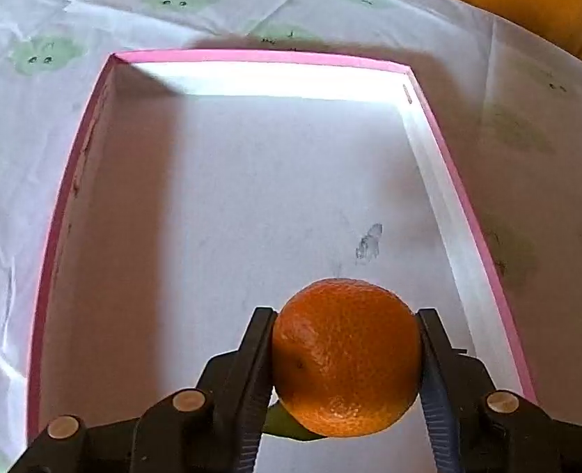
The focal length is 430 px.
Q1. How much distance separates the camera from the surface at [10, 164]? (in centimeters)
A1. I'd estimate 20.6 centimeters.

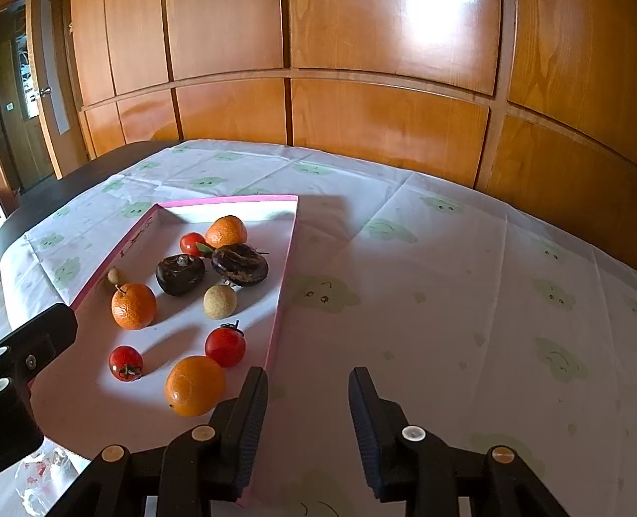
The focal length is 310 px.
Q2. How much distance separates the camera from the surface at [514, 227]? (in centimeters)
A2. I'd estimate 36.8 centimeters.

